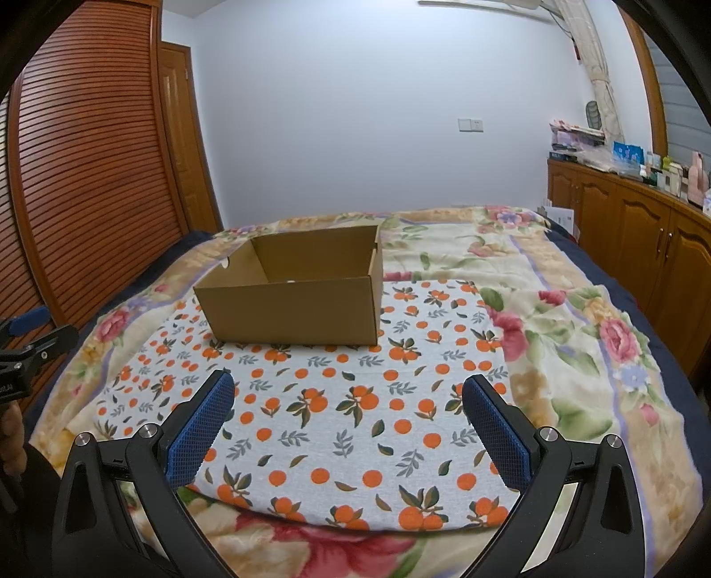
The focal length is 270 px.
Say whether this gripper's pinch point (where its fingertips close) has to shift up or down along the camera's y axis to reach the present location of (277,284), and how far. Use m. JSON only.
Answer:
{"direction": "up", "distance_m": 0.052}

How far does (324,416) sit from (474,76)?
6.696ft

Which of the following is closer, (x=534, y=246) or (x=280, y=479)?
(x=280, y=479)

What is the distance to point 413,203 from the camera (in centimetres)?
181.1

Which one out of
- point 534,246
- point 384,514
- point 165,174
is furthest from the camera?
point 165,174

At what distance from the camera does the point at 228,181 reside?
6.248 feet

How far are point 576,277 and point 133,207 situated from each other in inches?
56.78

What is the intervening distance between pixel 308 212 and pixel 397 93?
1.088 metres

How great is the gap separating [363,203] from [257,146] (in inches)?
36.04

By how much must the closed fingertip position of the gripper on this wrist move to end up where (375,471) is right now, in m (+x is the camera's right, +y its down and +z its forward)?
(0.028, 0.153, 0.121)

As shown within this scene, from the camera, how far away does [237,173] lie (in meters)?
1.866

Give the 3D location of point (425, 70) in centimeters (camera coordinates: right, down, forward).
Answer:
(50.8, -147.5, 129.0)

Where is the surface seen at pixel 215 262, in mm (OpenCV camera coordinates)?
(-465, -112, 876)

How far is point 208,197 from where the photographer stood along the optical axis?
1886 mm

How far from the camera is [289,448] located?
28.6 centimetres

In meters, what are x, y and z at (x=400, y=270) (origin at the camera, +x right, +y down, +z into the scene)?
(0.131, -0.060, 0.680)

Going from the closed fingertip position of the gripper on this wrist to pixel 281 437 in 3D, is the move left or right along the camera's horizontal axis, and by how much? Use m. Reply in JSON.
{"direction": "left", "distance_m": 0.084}

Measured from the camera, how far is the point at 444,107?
141.3 centimetres

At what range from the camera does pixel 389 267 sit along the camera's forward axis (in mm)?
707

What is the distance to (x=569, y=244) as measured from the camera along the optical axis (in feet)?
2.316

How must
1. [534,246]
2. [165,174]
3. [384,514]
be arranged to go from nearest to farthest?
[384,514] → [534,246] → [165,174]

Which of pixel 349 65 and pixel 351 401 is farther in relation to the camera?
pixel 349 65

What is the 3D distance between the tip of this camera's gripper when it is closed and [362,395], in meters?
0.240

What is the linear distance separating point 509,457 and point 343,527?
0.750 feet

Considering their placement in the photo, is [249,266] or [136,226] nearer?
[249,266]

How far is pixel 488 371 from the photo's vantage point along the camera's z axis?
0.339m

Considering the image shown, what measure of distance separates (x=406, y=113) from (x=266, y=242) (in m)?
1.493
